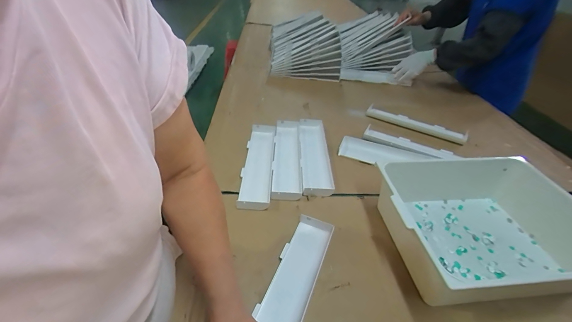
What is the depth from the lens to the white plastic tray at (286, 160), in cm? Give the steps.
Opposite edges: (288, 120), (285, 200)
True span across the line of sight ≈ 22.7 cm
Span in pixels = √((288 - 285)² + (200 - 120)²) = 80 px
Focal length ≈ 270 px
Distance = focal length · true span / span in pixels = 270 · 22.7 / 80 = 76.6 cm
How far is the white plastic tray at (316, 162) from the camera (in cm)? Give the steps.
Opposite edges: (312, 119), (320, 196)
True span across the line of sight ≈ 22.4 cm
Span in pixels = √((320 - 312)² + (196 - 119)²) = 77 px
Distance = focal length · true span / span in pixels = 270 · 22.4 / 77 = 78.5 cm
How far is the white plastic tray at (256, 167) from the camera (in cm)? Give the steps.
Opposite edges: (260, 125), (252, 209)
True span across the line of sight ≈ 23.3 cm
Span in pixels = √((260 - 252)² + (209 - 125)²) = 84 px
Distance = focal length · true span / span in pixels = 270 · 23.3 / 84 = 74.9 cm
